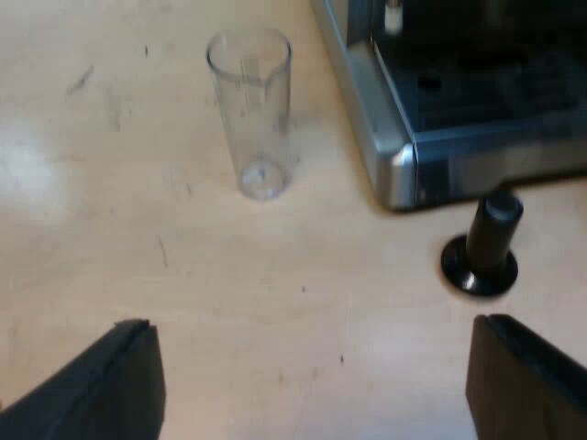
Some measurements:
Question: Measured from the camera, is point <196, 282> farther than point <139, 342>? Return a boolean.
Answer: true

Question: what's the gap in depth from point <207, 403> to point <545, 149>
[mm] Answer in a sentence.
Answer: Depth difference is 56 mm.

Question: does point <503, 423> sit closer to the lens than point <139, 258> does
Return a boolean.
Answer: true

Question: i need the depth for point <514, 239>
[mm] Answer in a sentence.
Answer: I'd say 397 mm.

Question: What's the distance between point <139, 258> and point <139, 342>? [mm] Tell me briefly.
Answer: About 301 mm, straight-line.

